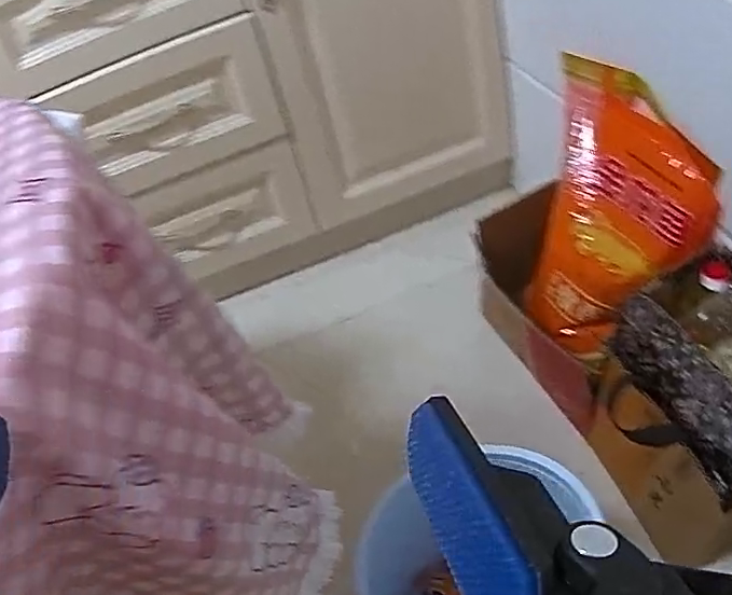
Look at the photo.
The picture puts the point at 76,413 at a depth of 10.4 inches.
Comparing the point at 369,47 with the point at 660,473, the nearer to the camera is the point at 660,473.
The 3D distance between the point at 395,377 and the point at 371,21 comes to 22.5 inches.
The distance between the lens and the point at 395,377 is 42.9 inches.
